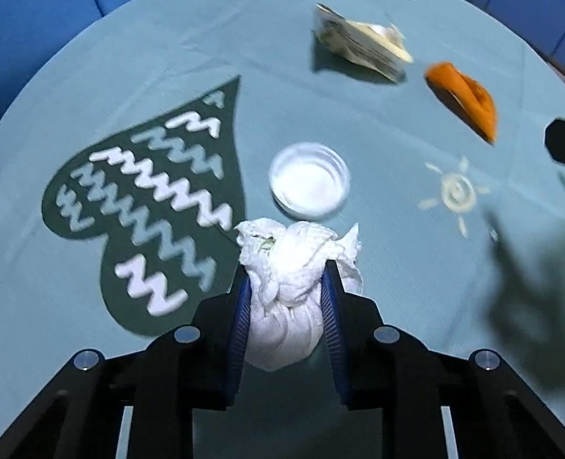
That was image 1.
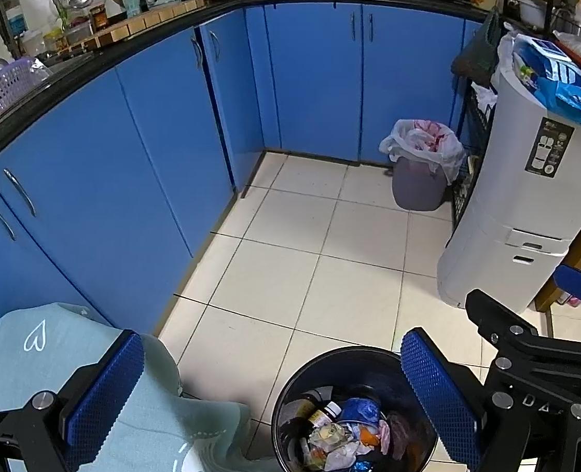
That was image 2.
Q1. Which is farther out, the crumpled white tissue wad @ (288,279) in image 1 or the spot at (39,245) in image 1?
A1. spot at (39,245) in image 1

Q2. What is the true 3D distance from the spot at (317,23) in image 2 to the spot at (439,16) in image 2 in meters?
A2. 0.455

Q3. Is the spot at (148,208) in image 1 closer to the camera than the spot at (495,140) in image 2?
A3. yep

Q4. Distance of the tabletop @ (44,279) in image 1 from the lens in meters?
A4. 0.170

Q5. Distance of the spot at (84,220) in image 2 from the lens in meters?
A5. 0.598

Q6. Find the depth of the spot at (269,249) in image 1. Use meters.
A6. 0.120

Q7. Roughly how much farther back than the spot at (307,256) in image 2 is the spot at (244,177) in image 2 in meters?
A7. 0.228

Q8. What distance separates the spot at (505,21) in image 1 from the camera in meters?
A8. 1.041

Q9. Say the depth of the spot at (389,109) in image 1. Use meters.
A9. 0.198

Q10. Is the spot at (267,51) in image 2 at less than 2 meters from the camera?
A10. yep

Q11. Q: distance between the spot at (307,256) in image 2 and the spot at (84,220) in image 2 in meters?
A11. 0.745

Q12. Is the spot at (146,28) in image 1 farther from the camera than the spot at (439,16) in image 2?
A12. nope

